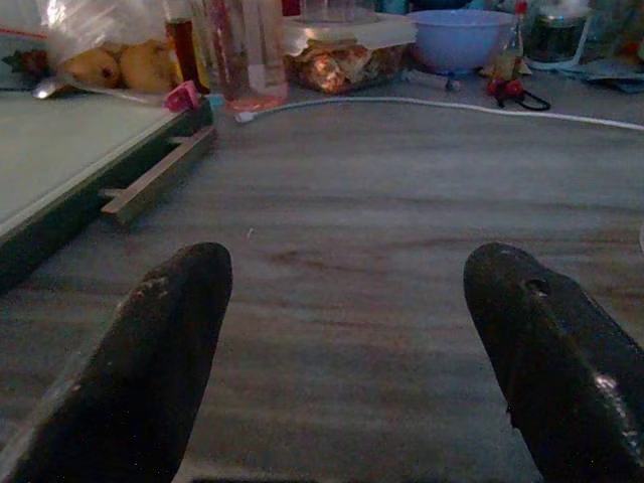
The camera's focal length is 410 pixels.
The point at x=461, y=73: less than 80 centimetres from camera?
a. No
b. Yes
b
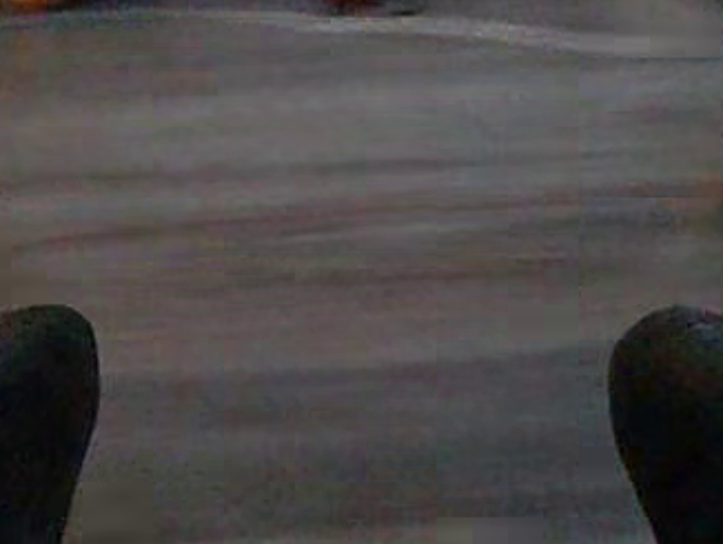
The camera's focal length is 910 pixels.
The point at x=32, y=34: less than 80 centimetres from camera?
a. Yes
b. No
a
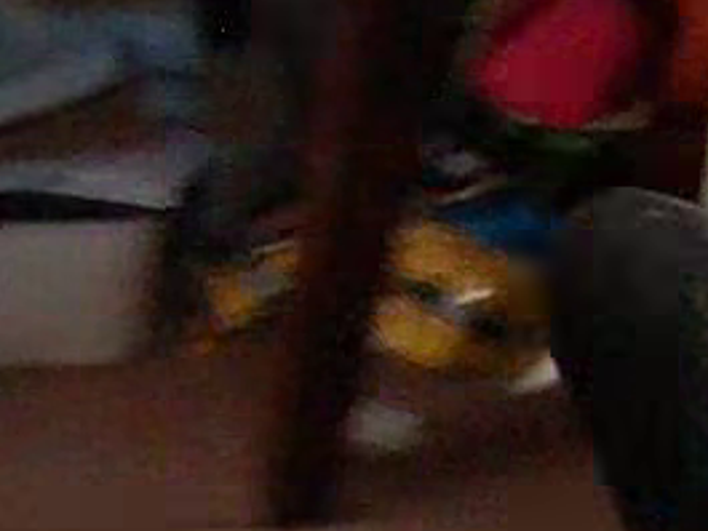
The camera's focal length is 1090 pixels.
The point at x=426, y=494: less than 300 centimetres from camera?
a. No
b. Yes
b
